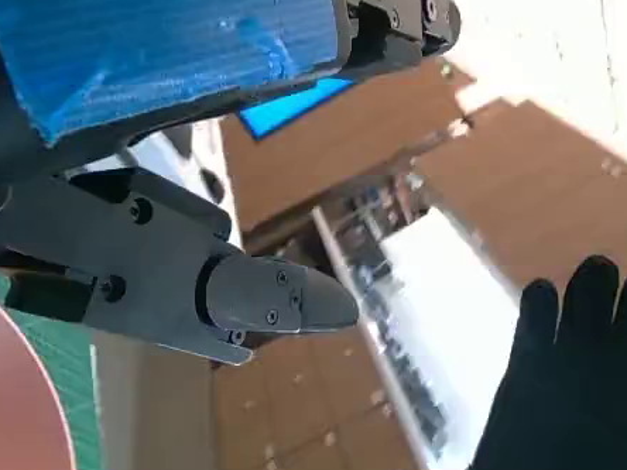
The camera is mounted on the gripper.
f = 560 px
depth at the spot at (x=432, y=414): 2.52 meters
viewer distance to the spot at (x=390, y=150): 3.66 meters
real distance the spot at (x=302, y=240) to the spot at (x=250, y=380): 1.07 meters
